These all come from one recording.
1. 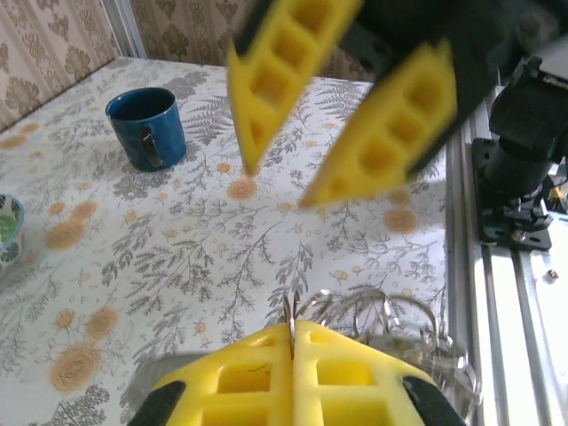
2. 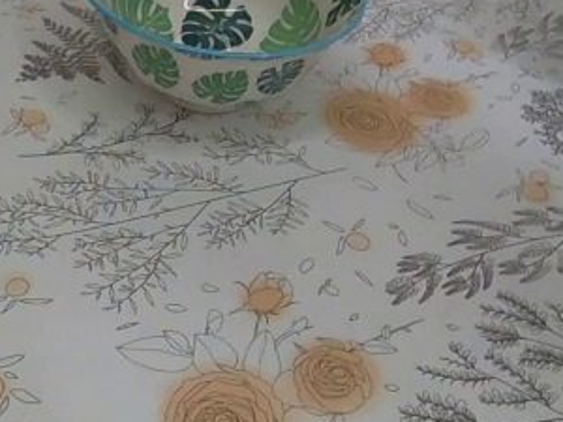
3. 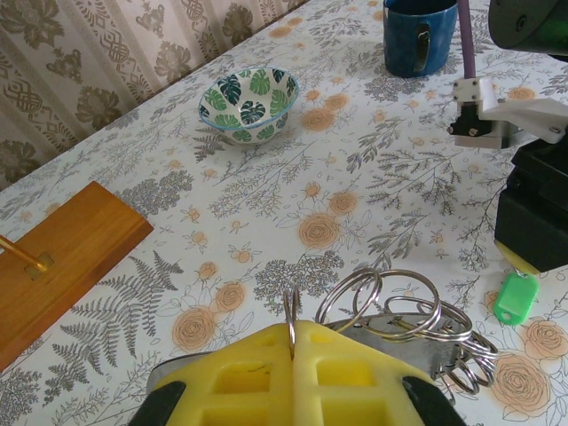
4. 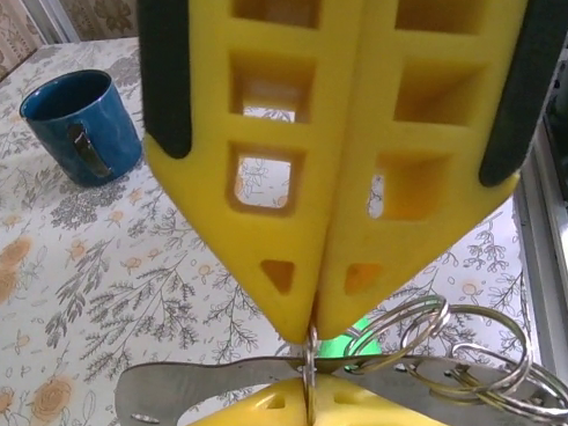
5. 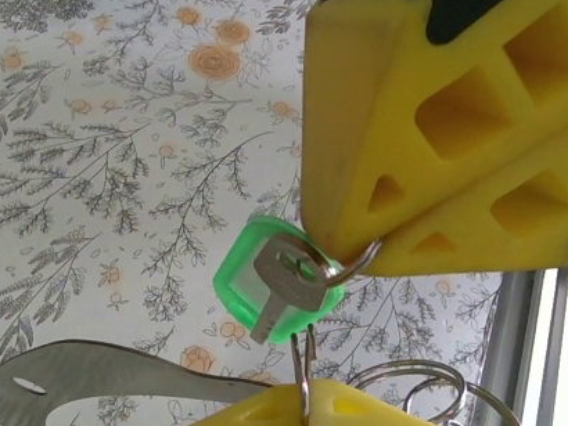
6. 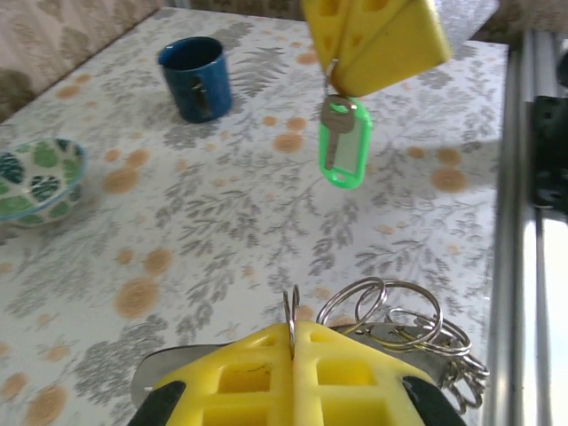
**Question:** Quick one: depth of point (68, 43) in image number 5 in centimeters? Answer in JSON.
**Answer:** {"value_cm": 39.9}

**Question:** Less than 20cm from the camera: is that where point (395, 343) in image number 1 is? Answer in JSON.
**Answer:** {"value": false}

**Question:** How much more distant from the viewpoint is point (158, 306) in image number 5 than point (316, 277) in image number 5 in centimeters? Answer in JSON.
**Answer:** {"value_cm": 21.5}

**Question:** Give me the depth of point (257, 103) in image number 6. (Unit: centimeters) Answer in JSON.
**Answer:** {"value_cm": 51.8}

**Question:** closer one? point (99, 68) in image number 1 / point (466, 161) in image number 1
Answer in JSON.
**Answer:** {"value": "point (466, 161) in image number 1"}

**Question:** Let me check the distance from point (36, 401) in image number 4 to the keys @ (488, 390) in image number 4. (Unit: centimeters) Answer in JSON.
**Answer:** {"value_cm": 31.7}

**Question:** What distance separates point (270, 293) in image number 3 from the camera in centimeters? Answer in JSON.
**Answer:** {"value_cm": 31.4}

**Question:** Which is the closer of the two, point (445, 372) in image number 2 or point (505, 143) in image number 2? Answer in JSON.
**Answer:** {"value": "point (445, 372) in image number 2"}

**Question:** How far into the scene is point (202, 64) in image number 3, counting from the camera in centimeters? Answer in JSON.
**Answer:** {"value_cm": 61.0}

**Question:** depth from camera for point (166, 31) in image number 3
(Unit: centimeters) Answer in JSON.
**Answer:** {"value_cm": 54.2}

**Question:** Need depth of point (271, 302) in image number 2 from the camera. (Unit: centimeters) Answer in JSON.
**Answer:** {"value_cm": 26.8}

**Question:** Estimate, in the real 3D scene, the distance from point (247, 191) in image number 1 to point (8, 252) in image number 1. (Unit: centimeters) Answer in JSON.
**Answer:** {"value_cm": 26.1}

